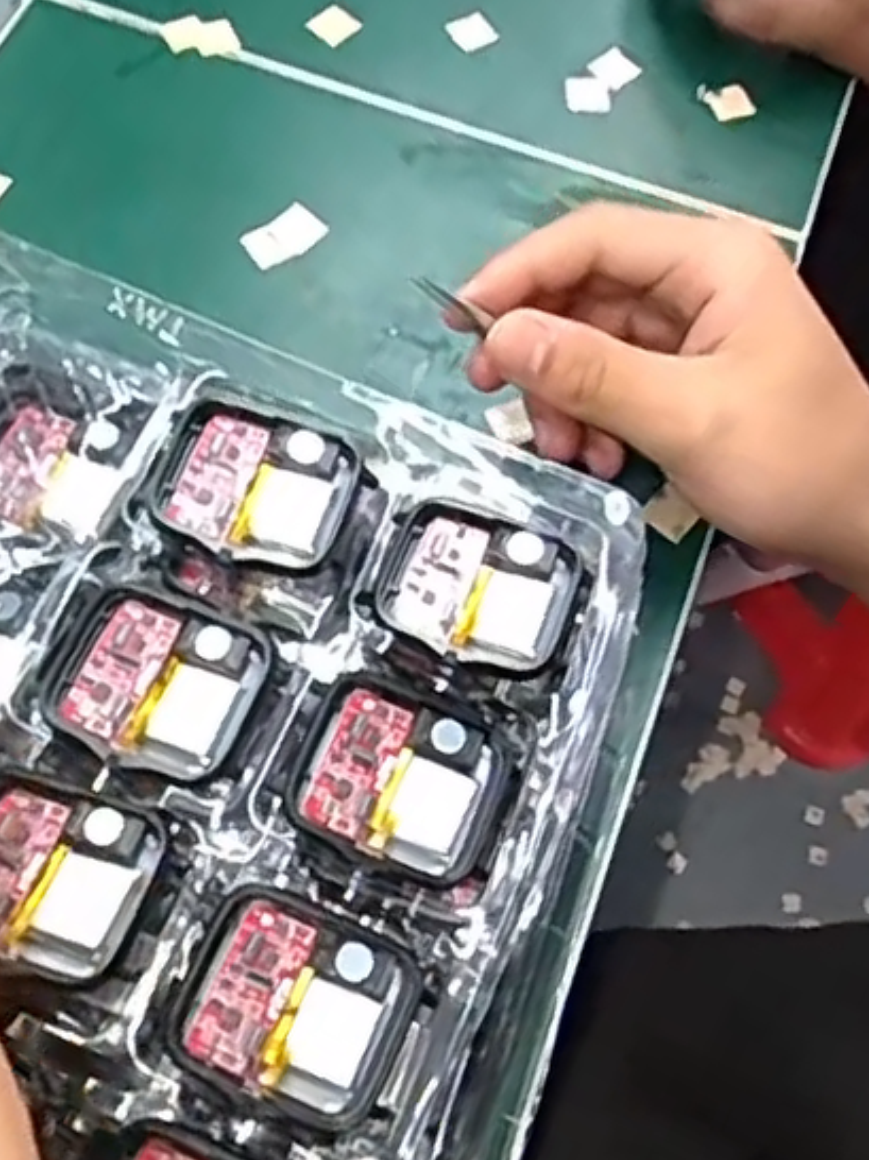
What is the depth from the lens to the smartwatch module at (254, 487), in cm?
27.3
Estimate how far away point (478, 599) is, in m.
0.271
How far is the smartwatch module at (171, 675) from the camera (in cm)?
25.9
